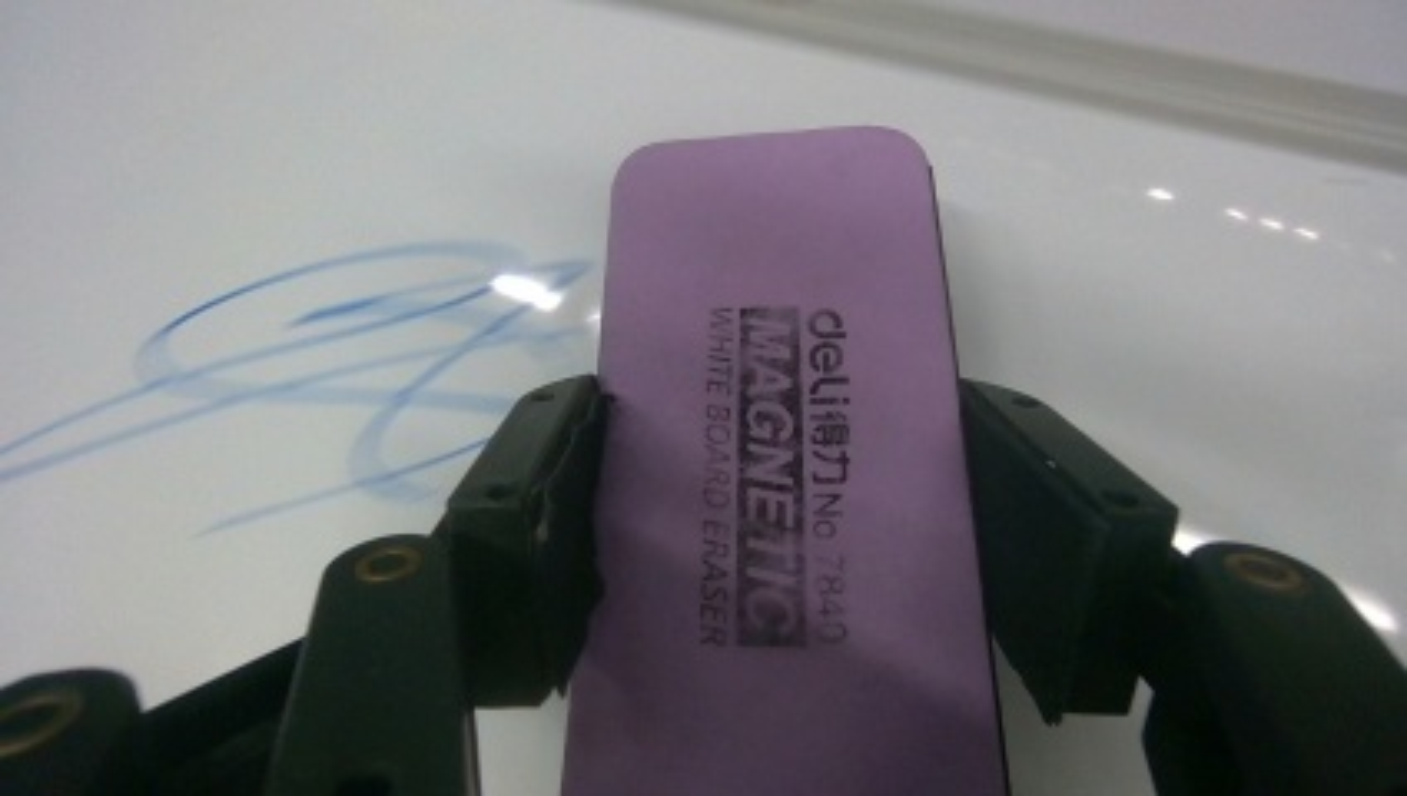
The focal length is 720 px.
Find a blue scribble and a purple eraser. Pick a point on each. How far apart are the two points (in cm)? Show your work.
Blue scribble: pixel (446, 306), depth: about 14.5 cm
Purple eraser: pixel (784, 671), depth: about 7.7 cm
Gap across the image: about 7.7 cm
Depth gap = 14.5 - 7.7 = 6.8 cm
Total distance = sqrt(gap across the image^2 + depth gap^2) = sqrt(7.7^2 + 6.8^2) = 10.3 cm
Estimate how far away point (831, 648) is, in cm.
7.7
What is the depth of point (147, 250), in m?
0.161
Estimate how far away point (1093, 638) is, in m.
0.067
